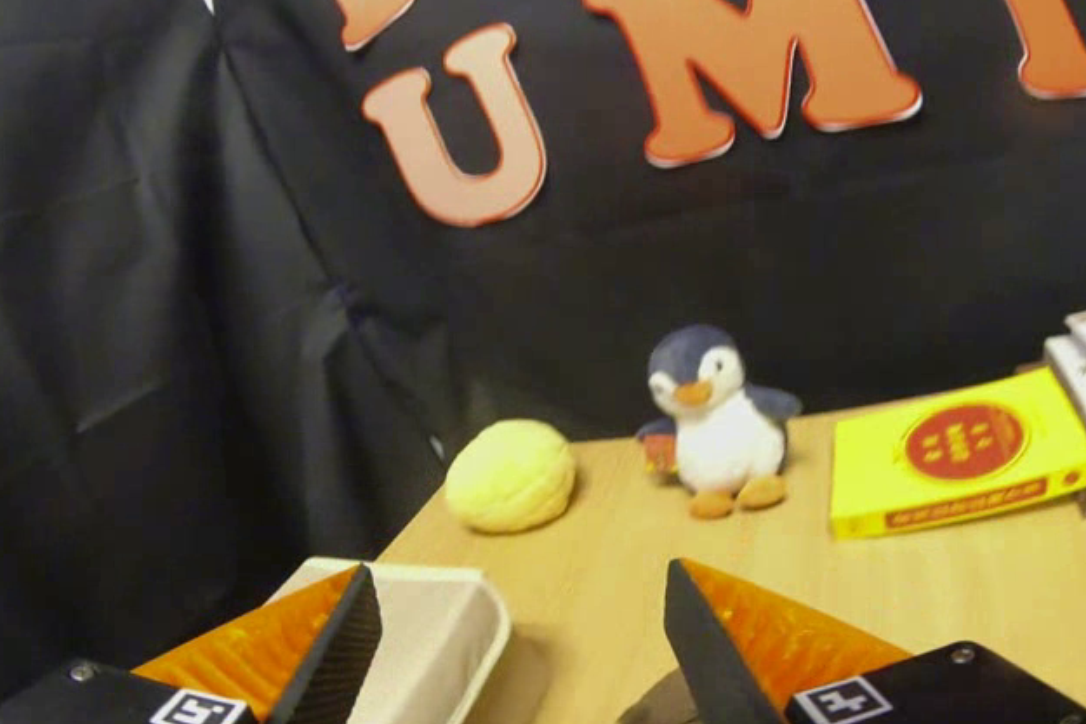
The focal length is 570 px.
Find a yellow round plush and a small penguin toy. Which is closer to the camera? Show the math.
Yellow round plush: at (508, 485), depth ≈ 63.2 cm
Small penguin toy: at (723, 424), depth ≈ 56.1 cm
Compare the depths: 56.1 < 63.2
Answer: small penguin toy
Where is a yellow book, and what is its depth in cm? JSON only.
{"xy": [963, 454], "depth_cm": 41.2}
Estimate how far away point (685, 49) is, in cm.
61.5
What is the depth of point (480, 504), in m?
0.638
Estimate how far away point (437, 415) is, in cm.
114.0
